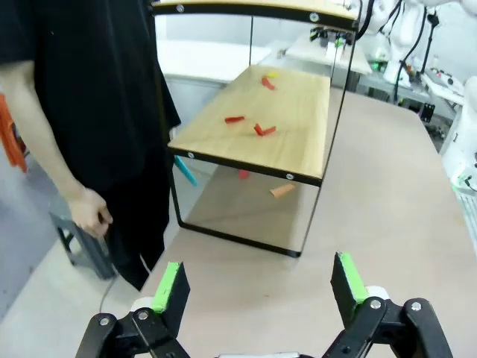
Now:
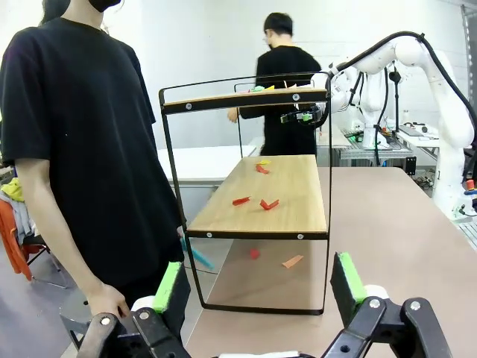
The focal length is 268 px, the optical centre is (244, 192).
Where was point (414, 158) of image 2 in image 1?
[433, 106]
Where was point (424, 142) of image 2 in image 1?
[447, 94]
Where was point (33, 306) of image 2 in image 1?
[26, 200]
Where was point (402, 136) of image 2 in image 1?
[425, 80]
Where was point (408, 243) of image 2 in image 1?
[405, 200]
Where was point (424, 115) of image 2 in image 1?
[453, 66]
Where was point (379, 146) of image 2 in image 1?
[400, 83]
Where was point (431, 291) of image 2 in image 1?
[415, 263]
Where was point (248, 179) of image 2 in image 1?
[249, 92]
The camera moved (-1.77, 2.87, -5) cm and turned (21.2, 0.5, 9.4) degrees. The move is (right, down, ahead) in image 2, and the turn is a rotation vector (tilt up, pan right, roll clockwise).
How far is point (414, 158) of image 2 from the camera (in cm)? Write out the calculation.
Match in image 1: (433, 106)
Lens distortion: too large to triangulate
Depth ≈ 178.4 cm
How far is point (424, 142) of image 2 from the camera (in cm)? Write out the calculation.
Match in image 1: (447, 94)
Lens distortion: too large to triangulate
Depth ≈ 174.9 cm
